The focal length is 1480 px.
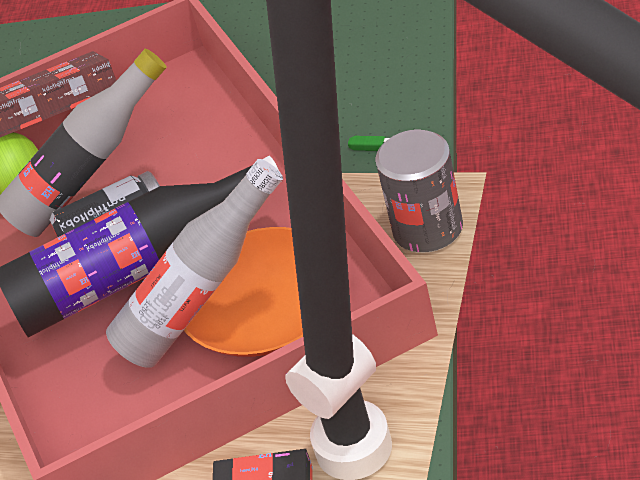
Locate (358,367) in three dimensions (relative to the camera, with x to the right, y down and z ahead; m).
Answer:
(0.033, 0.109, 1.266)

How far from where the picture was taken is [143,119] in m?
1.768

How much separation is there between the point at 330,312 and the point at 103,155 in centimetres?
47.1

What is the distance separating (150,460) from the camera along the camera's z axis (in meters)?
1.364

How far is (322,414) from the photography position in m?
1.277

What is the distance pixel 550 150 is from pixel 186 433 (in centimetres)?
146.5

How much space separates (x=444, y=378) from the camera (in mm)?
1399

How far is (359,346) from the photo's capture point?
4.165 ft

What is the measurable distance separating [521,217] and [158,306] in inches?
50.35

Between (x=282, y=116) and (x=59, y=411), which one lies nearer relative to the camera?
(x=282, y=116)

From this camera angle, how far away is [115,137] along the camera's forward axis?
5.093ft

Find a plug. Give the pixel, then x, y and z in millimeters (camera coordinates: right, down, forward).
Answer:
[366, 143], at (52, -107, 1643)

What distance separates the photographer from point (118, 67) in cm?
181.4

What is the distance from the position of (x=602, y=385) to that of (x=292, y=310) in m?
0.932

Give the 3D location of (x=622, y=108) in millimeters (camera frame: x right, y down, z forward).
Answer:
(555, -241, 2723)

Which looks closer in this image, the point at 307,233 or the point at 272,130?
the point at 307,233

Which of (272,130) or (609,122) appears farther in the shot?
(609,122)

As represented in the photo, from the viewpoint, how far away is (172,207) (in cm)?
147.6
